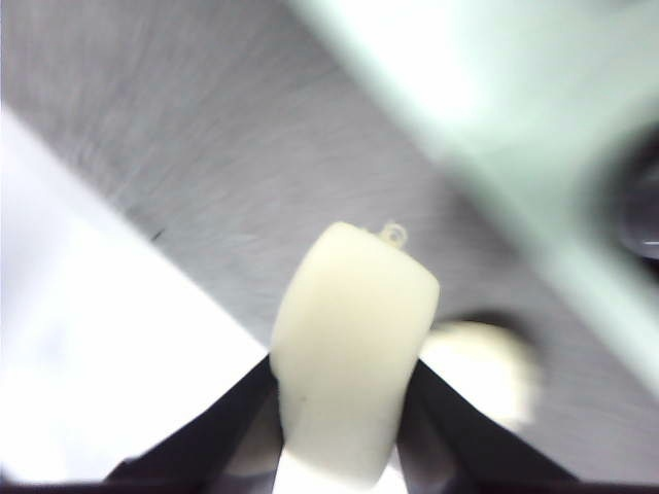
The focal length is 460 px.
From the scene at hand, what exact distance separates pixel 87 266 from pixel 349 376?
224 mm

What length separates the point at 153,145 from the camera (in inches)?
9.30

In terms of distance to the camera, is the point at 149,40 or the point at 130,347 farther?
the point at 130,347

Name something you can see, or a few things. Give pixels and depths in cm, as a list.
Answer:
- smooth bun (352, 351): 9.7 cm

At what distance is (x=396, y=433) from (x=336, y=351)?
26mm

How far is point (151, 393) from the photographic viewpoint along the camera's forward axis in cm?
28.6

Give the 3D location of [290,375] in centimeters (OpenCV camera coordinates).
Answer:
(-1.0, 2.7, 9.8)

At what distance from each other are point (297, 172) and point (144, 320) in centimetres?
12.9

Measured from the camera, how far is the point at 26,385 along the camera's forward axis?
11.91 inches

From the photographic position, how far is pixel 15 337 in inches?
11.47

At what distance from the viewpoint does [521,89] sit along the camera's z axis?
18.4 centimetres

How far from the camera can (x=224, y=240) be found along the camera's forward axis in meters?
0.25

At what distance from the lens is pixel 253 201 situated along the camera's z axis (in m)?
0.24

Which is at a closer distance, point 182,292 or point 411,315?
point 411,315

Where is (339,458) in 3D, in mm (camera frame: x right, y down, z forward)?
(0, 44, 95)

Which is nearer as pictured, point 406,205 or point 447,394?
point 447,394

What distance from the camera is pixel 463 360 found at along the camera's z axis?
0.22 metres

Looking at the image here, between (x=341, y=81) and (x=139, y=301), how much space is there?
0.17 meters
